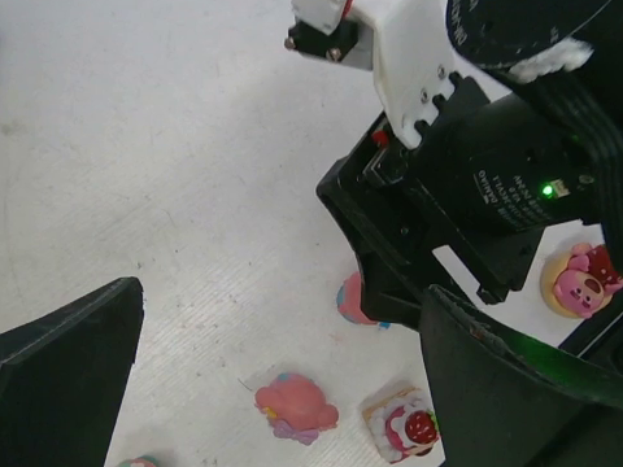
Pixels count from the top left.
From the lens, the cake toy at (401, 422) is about 34.5 centimeters away.
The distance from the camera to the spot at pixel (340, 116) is 46.0 centimeters.
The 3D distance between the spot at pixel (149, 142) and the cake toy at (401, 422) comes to 30.1 centimeters.
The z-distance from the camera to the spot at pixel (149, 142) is 43.4 centimeters.
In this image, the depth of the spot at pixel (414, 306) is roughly 26.4 centimeters.
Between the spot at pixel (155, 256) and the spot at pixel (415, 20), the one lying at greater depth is the spot at pixel (155, 256).
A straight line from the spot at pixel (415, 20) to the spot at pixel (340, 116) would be 26.3 centimeters long.
